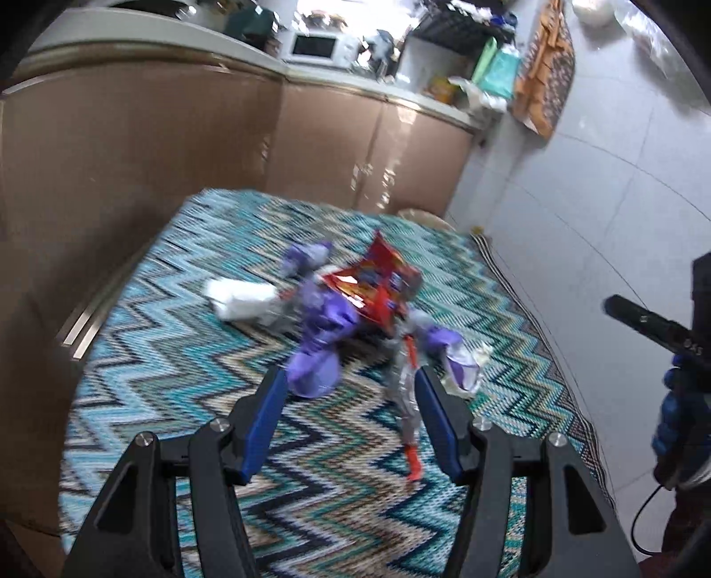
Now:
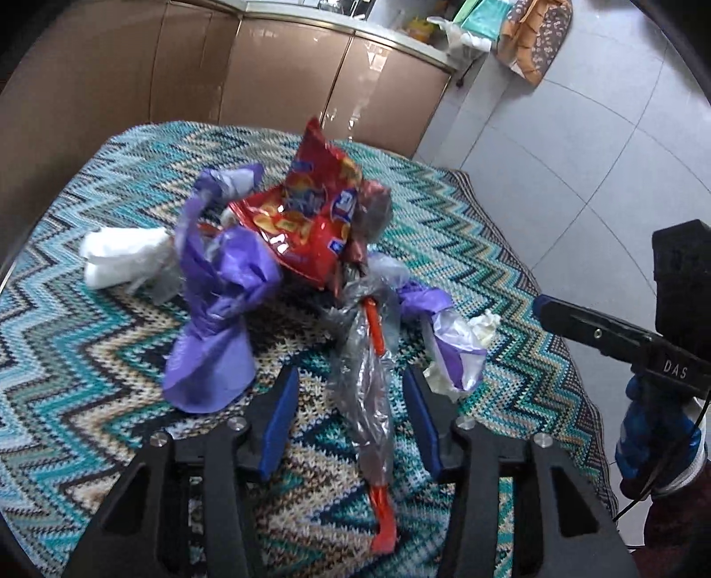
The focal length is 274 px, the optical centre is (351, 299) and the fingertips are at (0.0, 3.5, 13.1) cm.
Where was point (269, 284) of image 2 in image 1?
[355, 325]
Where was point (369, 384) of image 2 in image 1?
[408, 382]
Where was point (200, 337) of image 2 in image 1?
[310, 353]
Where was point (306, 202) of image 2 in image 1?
[372, 277]
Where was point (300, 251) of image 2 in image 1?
[370, 307]
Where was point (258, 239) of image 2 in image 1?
[345, 299]
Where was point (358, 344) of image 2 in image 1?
[402, 360]
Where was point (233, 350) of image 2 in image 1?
[328, 363]
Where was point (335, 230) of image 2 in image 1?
[390, 295]
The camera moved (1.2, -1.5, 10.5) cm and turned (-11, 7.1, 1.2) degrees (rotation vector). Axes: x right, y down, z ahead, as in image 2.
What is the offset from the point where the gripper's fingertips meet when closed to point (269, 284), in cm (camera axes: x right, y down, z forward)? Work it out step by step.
In image 1: (355, 325)
Lens distortion: small
With the camera's turn undone = (355, 325) rotated by (11, -7.1, -1.2) degrees = (321, 272)
Disparity in x = 321 − 269 = 52 px
Pixels from centre = 321 − 351 = -30 px
Depth = (focal length × move right − pixels from centre × move ahead) ÷ disparity = (274 × 1.2 − (-30) × 10.5) ÷ 52 = (328.8 − (-315)) ÷ 52 = 643.8 ÷ 52 = 12.4 cm
Right of the camera = (x − centre x) × depth ÷ focal length = (269 − 351) × 12.4 ÷ 274 = -3.7 cm
Down from the camera = (y − centre y) × depth ÷ focal length = (284 − 299) × 12.4 ÷ 274 = -0.7 cm
Offset = (right, down, depth) − fingertips = (-3.7, -0.7, 12.4) − (0.0, 3.5, 13.1) = (-3.7, -4.2, -0.7) cm
Would closing now pinch that exact spot? no
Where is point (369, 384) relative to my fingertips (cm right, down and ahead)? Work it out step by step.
In image 1: (408, 382)
Lens distortion: too large to triangulate
Depth by eye ≈ 12.9 cm
Right of the camera = (x − centre x) × depth ÷ focal length = (369 − 351) × 12.9 ÷ 274 = 0.8 cm
Down from the camera = (y − centre y) × depth ÷ focal length = (384 − 299) × 12.9 ÷ 274 = 4.0 cm
Offset = (right, down, depth) − fingertips = (0.8, 4.0, 12.9) − (0.0, 3.5, 13.1) = (0.8, 0.5, -0.2) cm
Would closing now pinch that exact spot? yes
